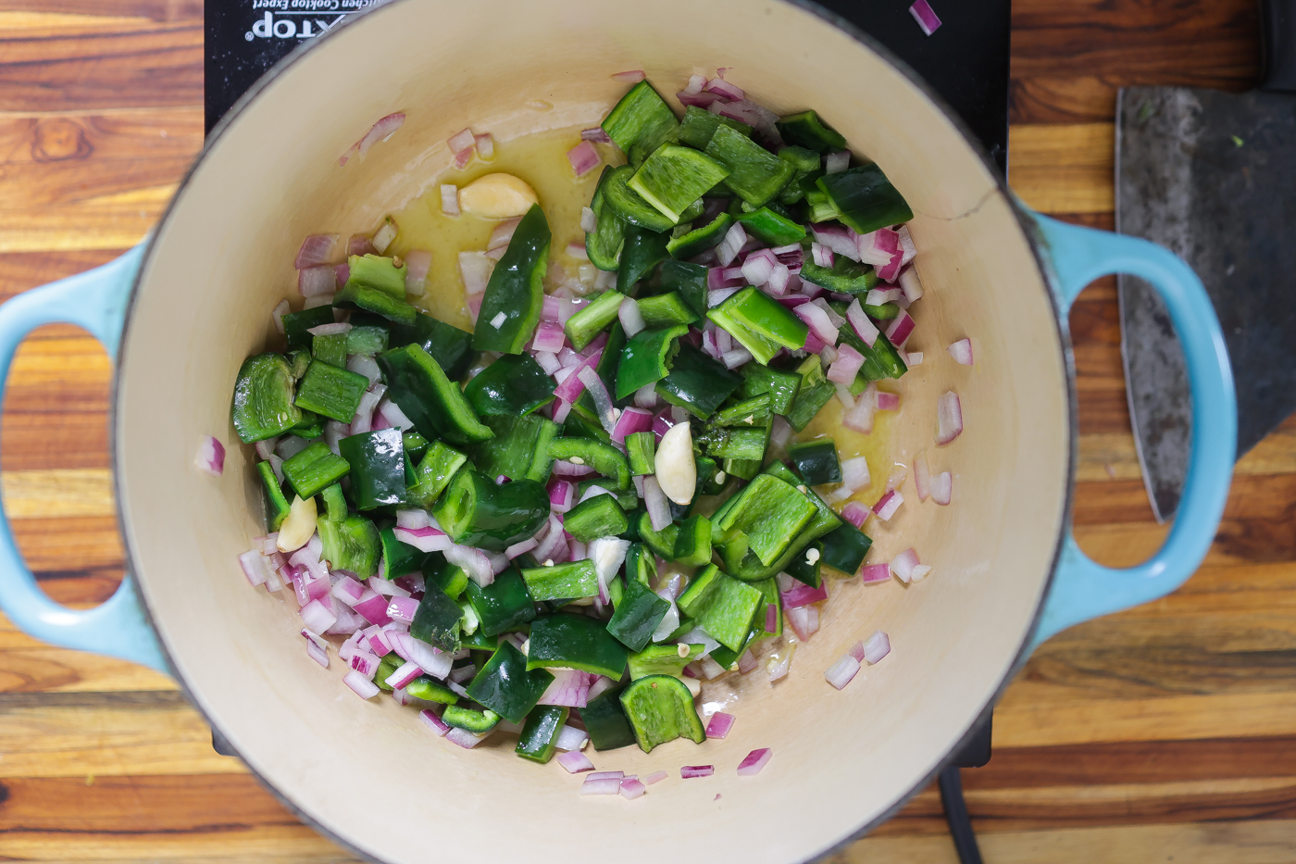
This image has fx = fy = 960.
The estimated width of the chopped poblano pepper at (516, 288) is 2.0 cm.
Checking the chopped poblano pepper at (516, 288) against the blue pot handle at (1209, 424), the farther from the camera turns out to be the chopped poblano pepper.
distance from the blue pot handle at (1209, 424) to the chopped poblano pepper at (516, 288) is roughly 22.1 cm
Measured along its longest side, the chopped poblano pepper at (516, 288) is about 5.4 cm.
